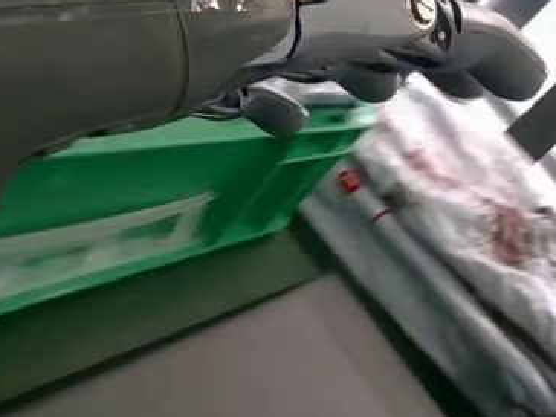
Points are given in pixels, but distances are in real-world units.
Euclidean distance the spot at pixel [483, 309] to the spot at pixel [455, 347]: 36 mm
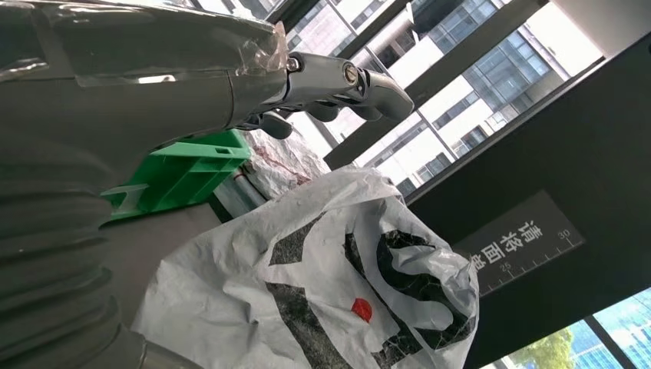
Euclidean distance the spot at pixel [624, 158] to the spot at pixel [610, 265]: 82 mm
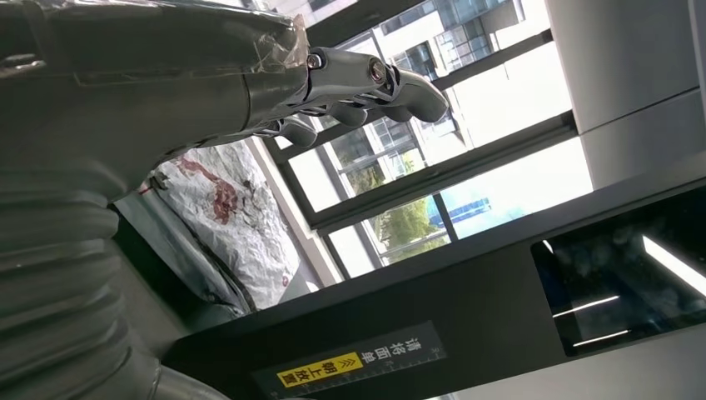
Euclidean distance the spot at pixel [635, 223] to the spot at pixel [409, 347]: 242 mm
